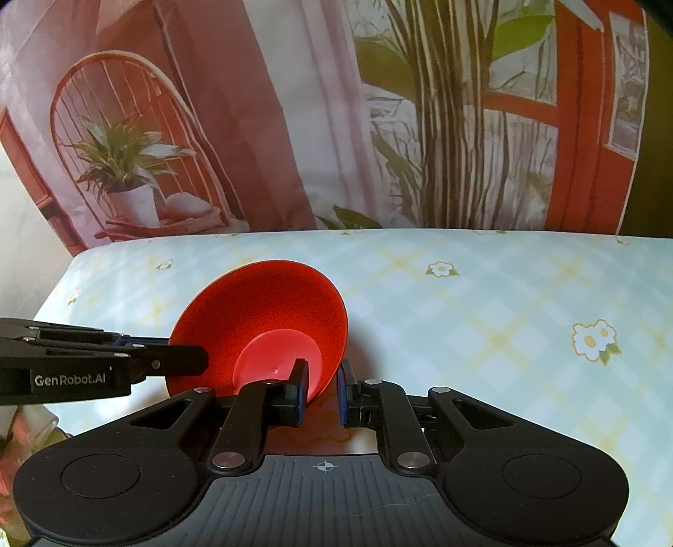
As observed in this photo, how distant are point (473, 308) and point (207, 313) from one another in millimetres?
184

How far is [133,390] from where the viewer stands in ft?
0.750

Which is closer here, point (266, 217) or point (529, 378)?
point (529, 378)

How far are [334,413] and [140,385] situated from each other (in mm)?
171

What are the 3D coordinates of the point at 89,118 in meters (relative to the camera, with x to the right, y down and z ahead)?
(-0.375, -0.285, 0.342)

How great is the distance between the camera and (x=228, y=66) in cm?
26.0

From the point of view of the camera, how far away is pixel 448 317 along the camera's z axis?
0.698 ft

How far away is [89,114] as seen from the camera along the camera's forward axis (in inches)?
13.22

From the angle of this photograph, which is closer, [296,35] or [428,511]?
[428,511]

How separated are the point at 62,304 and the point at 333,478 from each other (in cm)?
52.7

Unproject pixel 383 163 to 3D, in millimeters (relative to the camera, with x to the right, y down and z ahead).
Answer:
(65, -139, 310)

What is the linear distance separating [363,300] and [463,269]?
8.8cm

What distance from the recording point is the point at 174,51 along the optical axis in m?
0.248

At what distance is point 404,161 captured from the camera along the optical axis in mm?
299

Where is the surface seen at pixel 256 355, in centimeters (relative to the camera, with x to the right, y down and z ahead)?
(-4.1, 3.9, 19.5)

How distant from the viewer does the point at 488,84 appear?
0.662ft

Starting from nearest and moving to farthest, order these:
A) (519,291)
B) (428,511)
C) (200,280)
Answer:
(428,511) → (519,291) → (200,280)

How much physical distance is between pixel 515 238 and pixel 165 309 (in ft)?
1.154

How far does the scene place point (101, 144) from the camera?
15.05 inches

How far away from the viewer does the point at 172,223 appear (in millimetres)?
481

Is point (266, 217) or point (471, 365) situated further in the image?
point (266, 217)

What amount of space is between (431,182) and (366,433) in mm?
258

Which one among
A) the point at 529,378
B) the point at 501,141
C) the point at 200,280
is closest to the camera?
the point at 529,378
